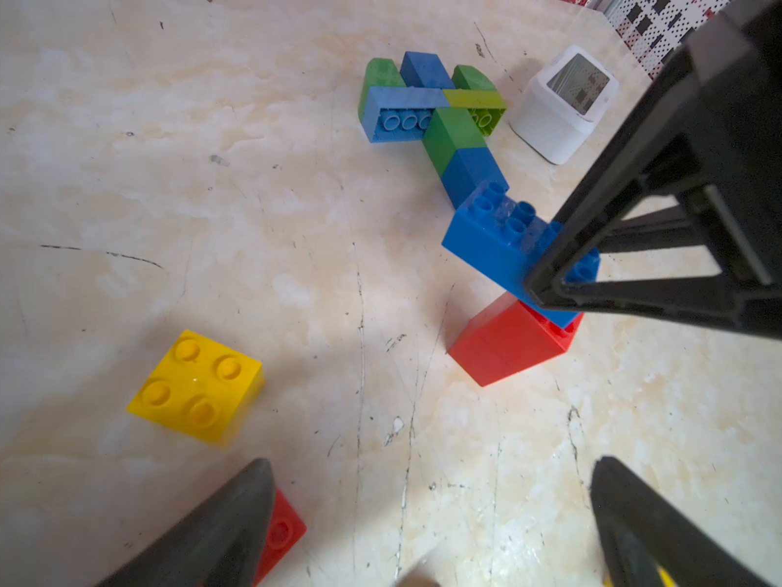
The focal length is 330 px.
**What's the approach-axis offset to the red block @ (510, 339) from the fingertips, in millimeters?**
That'd be 77 millimeters.

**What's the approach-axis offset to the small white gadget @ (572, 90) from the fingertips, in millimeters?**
That'd be 309 millimeters.

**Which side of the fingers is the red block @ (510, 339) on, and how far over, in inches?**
About 1.6 inches right, I think.

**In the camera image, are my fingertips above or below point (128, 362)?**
The fingertips appear below point (128, 362) in the camera image.

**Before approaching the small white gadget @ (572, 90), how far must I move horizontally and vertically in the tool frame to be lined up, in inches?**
Move the gripper 5.4 inches right and 4.1 inches up.

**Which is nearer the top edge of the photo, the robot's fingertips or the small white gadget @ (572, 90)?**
The small white gadget @ (572, 90) is closer to the top edge than the robot's fingertips.

